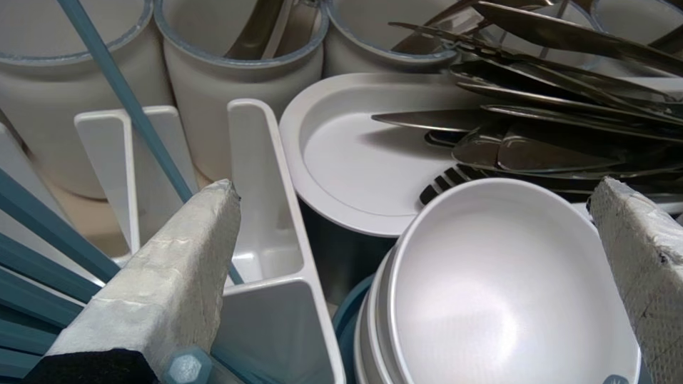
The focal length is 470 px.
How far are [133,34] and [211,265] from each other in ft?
0.68

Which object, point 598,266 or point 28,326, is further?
point 598,266

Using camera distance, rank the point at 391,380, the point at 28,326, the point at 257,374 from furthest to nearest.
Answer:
the point at 257,374 > the point at 391,380 > the point at 28,326

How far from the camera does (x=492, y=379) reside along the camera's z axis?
0.20 m

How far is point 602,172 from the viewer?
0.24 m

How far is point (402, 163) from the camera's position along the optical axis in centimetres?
27.3

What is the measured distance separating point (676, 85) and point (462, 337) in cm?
27.0

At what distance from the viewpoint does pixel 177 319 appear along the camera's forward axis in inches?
3.72

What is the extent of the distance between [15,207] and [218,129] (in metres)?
0.20

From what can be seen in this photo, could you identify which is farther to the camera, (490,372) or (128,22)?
(128,22)

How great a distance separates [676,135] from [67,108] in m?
0.34

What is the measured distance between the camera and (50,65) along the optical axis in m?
0.25

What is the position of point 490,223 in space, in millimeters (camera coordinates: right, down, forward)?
(68, 14, 208)

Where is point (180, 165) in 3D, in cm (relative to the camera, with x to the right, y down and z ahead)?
(-8.3, -1.3, 24.9)

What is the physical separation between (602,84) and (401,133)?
0.14 meters

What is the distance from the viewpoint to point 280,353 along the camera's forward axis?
23.3 cm

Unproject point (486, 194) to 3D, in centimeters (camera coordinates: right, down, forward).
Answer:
(6.2, 0.1, 19.6)

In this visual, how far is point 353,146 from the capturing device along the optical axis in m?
0.27

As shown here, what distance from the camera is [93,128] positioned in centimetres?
22.5

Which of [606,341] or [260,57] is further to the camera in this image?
[260,57]

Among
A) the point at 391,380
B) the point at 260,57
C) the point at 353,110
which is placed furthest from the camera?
the point at 260,57

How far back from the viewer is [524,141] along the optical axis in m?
0.23

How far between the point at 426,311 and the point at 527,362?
2.00 inches
